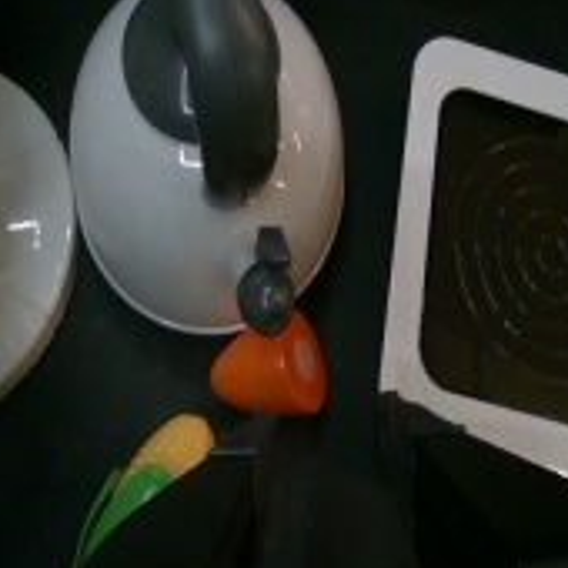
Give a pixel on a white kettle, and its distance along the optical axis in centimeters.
x=185, y=155, 19.1 centimetres
